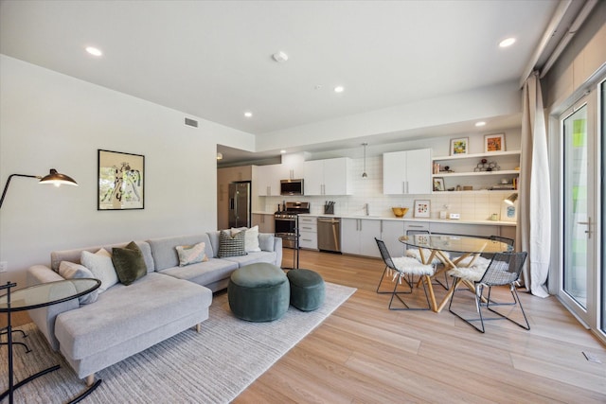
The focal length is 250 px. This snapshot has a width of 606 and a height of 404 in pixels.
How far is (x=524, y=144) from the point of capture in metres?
3.39

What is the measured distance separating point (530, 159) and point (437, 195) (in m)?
1.80

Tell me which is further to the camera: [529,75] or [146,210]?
[146,210]

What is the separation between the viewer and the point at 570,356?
203cm

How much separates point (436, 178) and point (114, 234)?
5.72 m

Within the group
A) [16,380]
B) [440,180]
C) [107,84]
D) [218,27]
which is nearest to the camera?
[16,380]

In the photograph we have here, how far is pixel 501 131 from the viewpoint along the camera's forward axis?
14.5 feet

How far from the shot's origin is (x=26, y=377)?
5.87ft

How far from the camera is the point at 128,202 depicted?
3.91 meters

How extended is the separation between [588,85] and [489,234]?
2443 mm

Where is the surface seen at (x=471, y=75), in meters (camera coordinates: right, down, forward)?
(2.24, -1.69, 3.31)

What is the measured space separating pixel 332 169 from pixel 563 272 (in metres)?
4.14

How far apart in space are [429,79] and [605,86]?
1665mm

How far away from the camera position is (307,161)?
20.8 ft

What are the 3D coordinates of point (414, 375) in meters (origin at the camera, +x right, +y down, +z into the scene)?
(0.83, 1.29, 1.85)

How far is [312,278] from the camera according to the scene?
299 centimetres

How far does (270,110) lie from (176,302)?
3.53 meters

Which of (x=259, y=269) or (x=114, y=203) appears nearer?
(x=259, y=269)

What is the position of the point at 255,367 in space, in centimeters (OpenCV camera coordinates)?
(-37, 129, 193)

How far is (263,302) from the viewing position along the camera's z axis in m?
2.57

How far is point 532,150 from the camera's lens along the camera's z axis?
3.28m

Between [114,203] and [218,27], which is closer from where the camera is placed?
[218,27]

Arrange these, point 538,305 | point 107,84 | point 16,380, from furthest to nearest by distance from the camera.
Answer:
point 107,84 > point 538,305 > point 16,380
